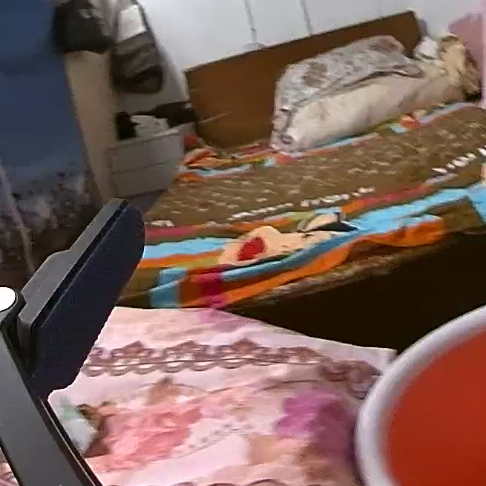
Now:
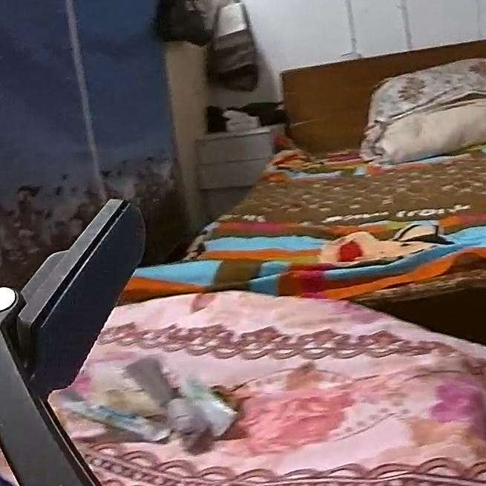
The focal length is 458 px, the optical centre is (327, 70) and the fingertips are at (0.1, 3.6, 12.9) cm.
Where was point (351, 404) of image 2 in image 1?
[198, 420]
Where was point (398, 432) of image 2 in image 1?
[236, 450]
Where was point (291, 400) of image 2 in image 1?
[150, 415]
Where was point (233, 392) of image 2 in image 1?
[98, 410]
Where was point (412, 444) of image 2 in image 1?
[246, 462]
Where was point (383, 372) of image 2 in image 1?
[235, 384]
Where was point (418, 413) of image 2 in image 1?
[260, 429]
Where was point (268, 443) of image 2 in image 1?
[123, 459]
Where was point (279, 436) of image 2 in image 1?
[134, 452]
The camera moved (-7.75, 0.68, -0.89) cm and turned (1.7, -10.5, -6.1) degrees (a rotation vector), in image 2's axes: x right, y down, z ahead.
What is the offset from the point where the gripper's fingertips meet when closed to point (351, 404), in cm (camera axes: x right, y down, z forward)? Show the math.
In image 1: (198, 420)
Lens distortion: too large to triangulate
Estimated depth ~ 22.9 cm
Right of the camera ~ 1.5 cm
Down from the camera ~ 20.8 cm
Offset = (right, down, depth) - fingertips = (1.5, 20.8, 22.9) - (0.1, 3.6, 12.9) = (1.4, 17.2, 10.0) cm
Would the fingertips close on that exact spot? no
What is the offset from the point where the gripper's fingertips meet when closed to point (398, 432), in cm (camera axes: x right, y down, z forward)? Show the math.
In image 1: (236, 450)
Lens distortion: too large to triangulate
Estimated depth ~ 19.3 cm
Right of the camera ~ 3.9 cm
Down from the camera ~ 20.2 cm
Offset = (right, down, depth) - fingertips = (3.9, 20.2, 19.3) - (0.1, 3.6, 12.9) = (3.8, 16.6, 6.4) cm
Would the fingertips close on that exact spot? no
